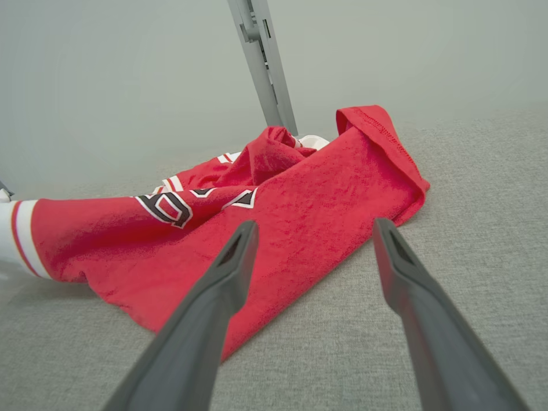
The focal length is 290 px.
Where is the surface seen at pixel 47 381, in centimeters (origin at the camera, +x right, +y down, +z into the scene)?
(-15.5, 12.1, 20.5)

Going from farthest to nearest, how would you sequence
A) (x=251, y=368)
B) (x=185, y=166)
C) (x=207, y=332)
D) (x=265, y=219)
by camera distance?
(x=185, y=166)
(x=265, y=219)
(x=251, y=368)
(x=207, y=332)

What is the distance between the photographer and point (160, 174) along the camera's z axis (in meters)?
0.422

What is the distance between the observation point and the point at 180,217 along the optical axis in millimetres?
234

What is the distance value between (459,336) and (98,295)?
249mm

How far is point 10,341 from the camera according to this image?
0.802ft

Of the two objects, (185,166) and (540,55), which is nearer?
(185,166)

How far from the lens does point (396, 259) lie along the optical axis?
8.3 cm

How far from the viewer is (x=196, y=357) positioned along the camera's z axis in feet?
0.211

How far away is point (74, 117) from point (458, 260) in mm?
997

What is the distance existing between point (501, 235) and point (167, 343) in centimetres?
21.9

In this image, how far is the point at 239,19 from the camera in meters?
0.620

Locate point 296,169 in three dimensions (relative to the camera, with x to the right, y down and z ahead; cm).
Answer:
(1.7, -2.7, 21.3)

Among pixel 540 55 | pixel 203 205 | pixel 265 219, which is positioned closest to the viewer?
pixel 265 219

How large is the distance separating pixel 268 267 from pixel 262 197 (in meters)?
0.052

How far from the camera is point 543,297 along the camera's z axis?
0.479 feet

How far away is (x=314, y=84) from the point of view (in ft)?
2.171

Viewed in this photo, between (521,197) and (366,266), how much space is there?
14.0 cm

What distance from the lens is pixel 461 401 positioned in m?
0.050

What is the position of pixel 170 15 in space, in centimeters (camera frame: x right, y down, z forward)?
(-22.6, -41.6, 64.2)

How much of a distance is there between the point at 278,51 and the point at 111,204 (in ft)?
1.789

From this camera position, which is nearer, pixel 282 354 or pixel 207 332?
pixel 207 332

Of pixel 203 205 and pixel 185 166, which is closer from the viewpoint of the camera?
pixel 203 205
